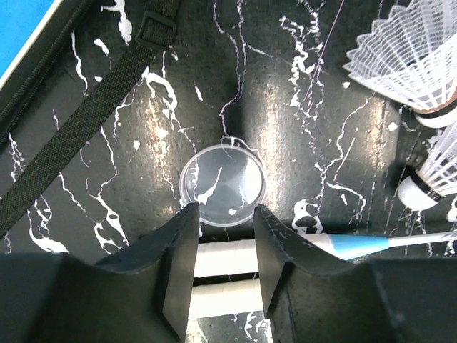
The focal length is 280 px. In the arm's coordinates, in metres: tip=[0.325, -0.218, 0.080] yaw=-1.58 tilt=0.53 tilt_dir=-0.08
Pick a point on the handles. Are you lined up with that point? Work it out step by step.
Handles: at (224, 259)
Going straight down, the gripper lands at: (223, 170)
Gap right in the picture ~ 0.002 m
Gap up in the picture ~ -0.067 m
Picture right, in the arm's axes = (cos(yaw), sin(yaw)) = (cos(-1.58), sin(-1.58)) = (-0.009, -1.000)
Picture up, in the arm's axes = (-sin(yaw), cos(yaw)) = (1.000, -0.009)
Move = gap right * picture right + gap up * picture up = 0.002 * (-0.009, -1.000) + (-0.067) * (1.000, -0.009) = (-0.067, -0.001) m
Target = tip + move = (0.325, -0.218) + (-0.067, -0.001) = (0.258, -0.219) m
Length of the move = sqrt((-0.067)**2 + (-0.001)**2) = 0.067 m
Lined up (within 0.02 m)? 0.067 >= 0.02, so no
